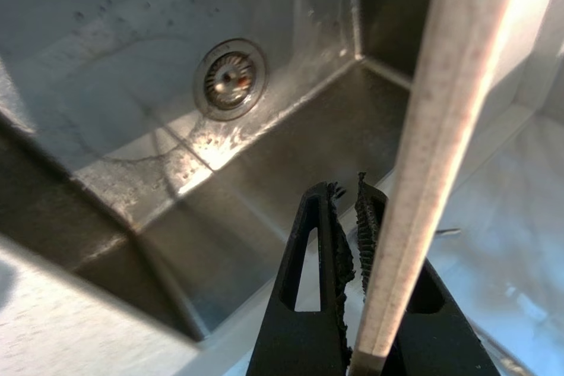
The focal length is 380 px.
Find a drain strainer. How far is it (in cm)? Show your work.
Pixel: (230, 74)
Edges: (230, 40), (230, 119)
Span in the image = 119 - 40 = 79 px
True span ≈ 10.9 cm
Depth = focal length × true span / span in the image = 380 × 10.9 / 79 = 52.4 cm
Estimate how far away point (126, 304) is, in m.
0.33
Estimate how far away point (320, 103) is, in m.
0.63
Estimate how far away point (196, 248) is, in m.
0.53
